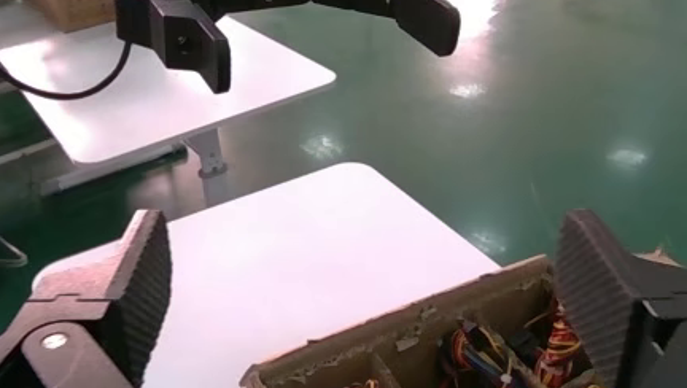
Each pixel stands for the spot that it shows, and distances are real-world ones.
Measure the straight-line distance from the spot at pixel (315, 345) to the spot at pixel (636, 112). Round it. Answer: Around 235 centimetres, point to point.
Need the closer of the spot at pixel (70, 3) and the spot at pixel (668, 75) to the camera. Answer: I'd say the spot at pixel (70, 3).
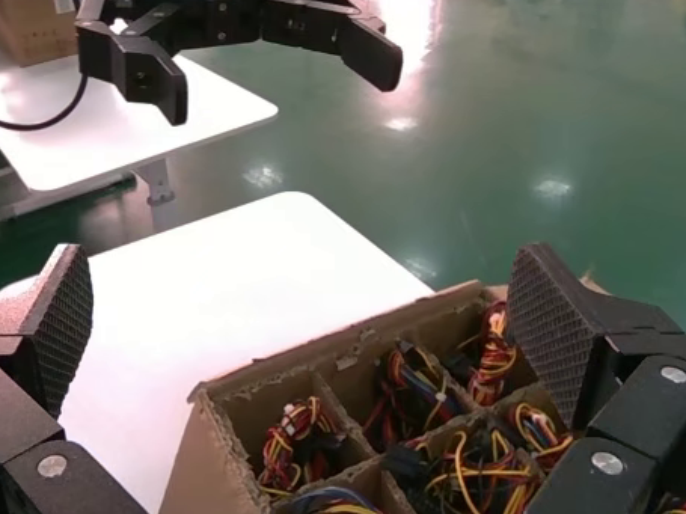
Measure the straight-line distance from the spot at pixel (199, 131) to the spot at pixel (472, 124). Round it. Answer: Around 166 centimetres, point to point.
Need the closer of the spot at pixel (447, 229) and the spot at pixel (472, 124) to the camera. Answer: I'd say the spot at pixel (447, 229).
